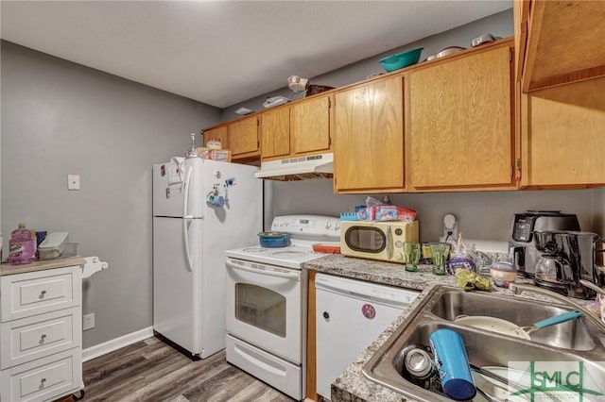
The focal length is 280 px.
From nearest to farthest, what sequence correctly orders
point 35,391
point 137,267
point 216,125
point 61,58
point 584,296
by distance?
point 584,296, point 35,391, point 61,58, point 137,267, point 216,125

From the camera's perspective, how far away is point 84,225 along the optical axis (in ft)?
7.28

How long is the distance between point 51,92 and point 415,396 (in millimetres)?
2827

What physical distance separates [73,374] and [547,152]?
284cm

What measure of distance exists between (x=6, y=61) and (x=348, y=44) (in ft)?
7.61

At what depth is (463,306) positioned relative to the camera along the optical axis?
3.67ft

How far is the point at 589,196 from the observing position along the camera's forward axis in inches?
56.6

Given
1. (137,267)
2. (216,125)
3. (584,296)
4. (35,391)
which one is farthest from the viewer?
(216,125)

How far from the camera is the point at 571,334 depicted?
84 cm

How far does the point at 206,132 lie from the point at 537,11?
113 inches

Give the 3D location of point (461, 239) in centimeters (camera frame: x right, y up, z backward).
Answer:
(92, -22, -162)

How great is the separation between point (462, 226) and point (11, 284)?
2640mm

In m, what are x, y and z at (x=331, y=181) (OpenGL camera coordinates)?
(0.25, 0.17, -2.40)

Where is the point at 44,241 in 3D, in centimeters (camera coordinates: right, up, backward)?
(-170, -26, -185)

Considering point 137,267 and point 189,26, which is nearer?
point 189,26

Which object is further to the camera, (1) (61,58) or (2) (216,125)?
(2) (216,125)

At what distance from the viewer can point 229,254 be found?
212 centimetres

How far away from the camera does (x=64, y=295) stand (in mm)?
1731

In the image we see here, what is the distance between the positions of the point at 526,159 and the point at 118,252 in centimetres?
289

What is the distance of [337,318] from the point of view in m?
1.58

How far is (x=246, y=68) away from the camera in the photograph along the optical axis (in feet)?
7.54

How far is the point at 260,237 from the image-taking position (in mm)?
2312

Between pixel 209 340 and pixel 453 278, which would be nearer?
pixel 453 278
